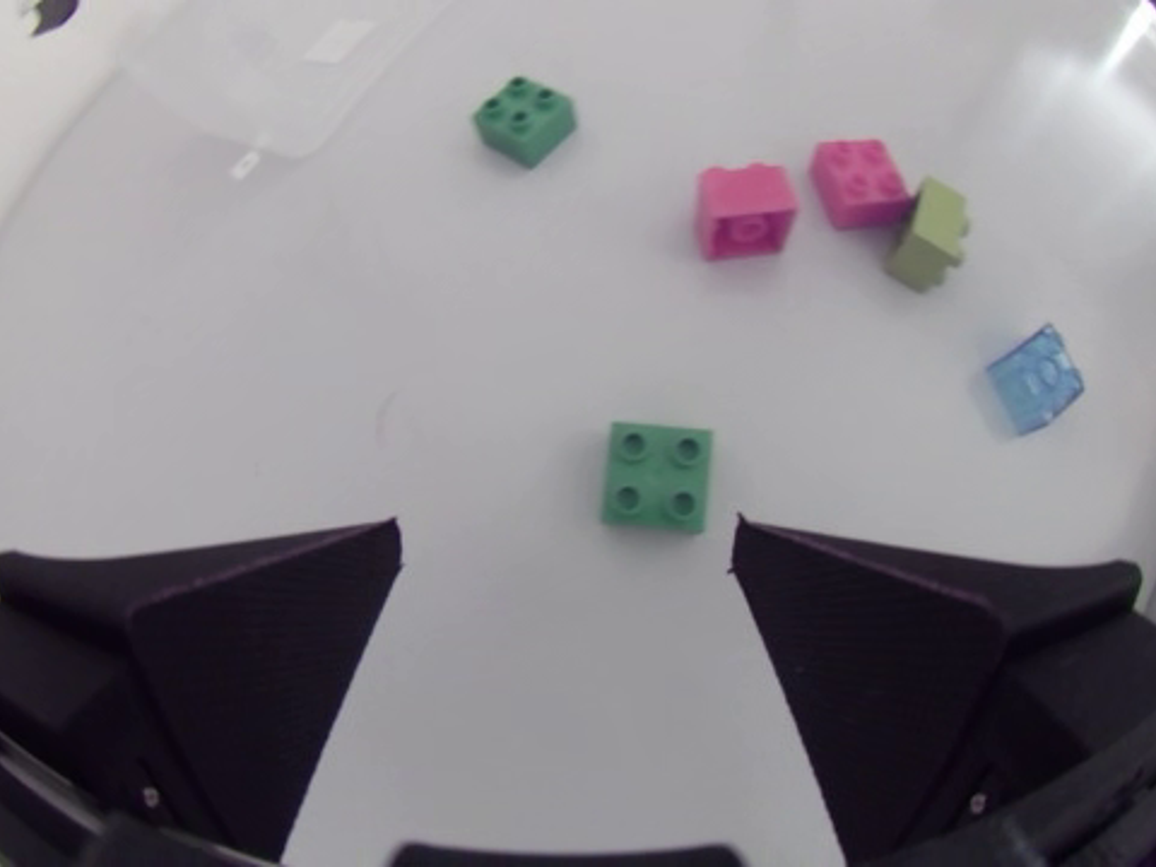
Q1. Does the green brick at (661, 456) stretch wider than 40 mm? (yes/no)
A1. No

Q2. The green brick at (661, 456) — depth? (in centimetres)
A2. ~15.9 cm

